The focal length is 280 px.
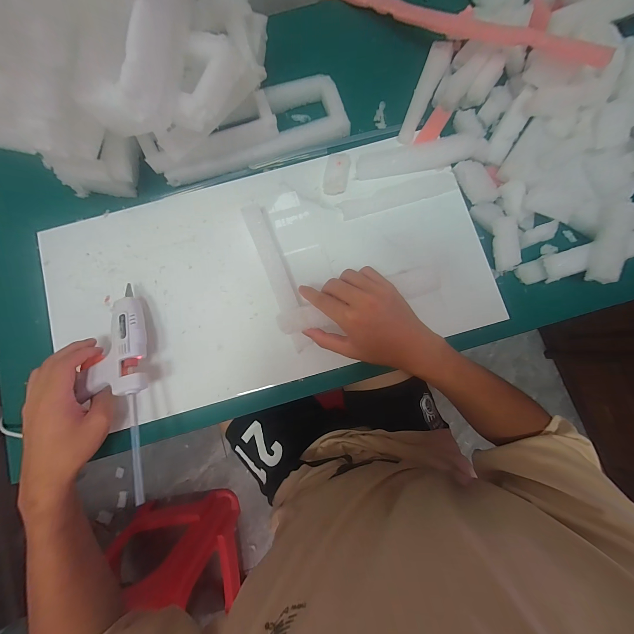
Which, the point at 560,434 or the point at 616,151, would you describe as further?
the point at 616,151

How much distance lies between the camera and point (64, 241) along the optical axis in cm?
39.2

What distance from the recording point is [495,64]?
386 millimetres

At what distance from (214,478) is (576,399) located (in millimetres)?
1420

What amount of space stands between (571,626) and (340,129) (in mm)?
525

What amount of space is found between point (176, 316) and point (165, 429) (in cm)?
15.2

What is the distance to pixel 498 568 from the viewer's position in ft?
0.640

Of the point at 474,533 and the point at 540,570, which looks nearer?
the point at 540,570

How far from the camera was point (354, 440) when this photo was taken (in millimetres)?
475

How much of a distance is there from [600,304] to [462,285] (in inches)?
7.71

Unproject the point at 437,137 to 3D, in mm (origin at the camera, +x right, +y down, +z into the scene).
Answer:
(175, -262, 401)

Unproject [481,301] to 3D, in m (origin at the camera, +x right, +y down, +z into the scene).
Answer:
(0.220, -0.021, 0.370)

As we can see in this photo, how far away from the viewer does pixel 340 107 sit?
39.4 cm

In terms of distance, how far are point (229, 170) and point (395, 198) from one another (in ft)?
0.815

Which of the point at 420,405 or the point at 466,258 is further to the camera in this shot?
the point at 420,405

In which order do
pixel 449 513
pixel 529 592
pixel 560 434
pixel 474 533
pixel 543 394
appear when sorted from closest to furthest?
1. pixel 529 592
2. pixel 474 533
3. pixel 449 513
4. pixel 560 434
5. pixel 543 394

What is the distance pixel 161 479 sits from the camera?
1.071 meters

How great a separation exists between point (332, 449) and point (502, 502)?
266 millimetres

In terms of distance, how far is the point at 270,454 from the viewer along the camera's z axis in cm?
51.0

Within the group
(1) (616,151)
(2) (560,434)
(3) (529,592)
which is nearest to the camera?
(3) (529,592)

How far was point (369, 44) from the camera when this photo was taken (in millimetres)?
431

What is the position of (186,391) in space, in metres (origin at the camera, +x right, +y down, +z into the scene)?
(-0.170, 0.097, 0.360)

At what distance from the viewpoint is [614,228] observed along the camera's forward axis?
1.150 ft
